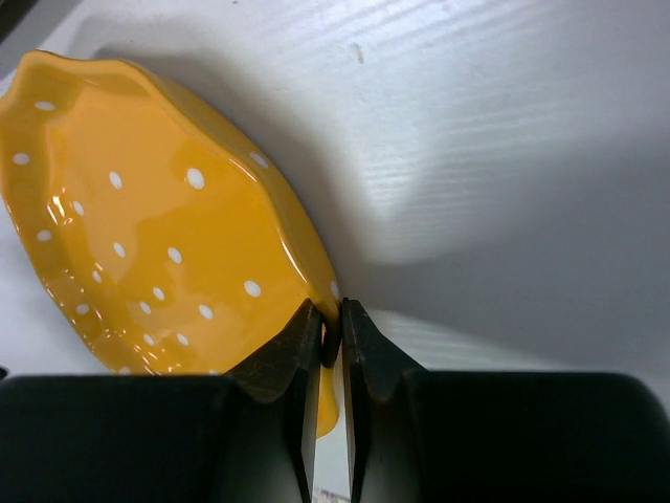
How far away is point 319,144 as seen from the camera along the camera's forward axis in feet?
0.427

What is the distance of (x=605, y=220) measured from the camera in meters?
0.101

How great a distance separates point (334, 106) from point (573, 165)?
6.6 cm

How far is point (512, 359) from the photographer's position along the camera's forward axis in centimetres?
13.5

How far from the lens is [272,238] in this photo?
5.74 inches

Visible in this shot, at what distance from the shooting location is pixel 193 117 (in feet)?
0.415

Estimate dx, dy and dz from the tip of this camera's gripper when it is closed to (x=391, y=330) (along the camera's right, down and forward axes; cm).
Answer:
(2.2, 0.9, 0.5)

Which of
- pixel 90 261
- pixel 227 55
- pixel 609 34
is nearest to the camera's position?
pixel 609 34

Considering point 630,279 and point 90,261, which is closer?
point 630,279

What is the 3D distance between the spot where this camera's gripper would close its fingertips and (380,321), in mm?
20

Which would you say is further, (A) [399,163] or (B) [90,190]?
(B) [90,190]

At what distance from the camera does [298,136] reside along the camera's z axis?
0.435ft

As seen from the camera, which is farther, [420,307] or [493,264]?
[420,307]

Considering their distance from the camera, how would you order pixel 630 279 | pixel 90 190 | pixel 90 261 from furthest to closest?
1. pixel 90 261
2. pixel 90 190
3. pixel 630 279

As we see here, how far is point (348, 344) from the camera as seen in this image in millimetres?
113

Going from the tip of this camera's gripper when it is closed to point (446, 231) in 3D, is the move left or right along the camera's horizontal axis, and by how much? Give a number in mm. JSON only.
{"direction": "right", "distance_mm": 34}

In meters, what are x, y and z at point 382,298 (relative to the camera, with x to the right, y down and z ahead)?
(0.018, 0.017, 0.148)

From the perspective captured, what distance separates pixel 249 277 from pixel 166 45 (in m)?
0.087

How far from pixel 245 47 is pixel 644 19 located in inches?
3.96

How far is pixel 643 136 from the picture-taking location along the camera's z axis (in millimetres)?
90

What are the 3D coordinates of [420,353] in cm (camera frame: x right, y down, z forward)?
(3.3, 3.8, 15.3)

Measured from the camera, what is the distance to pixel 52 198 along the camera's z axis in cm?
20.7

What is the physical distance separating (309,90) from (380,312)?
0.080m

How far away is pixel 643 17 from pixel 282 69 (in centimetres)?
8.8

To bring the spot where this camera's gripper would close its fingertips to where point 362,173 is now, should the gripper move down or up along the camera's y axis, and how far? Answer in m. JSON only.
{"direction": "up", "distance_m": 0.044}

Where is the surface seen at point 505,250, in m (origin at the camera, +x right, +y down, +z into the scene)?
(0.050, 0.000, 0.118)

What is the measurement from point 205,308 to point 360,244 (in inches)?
3.37
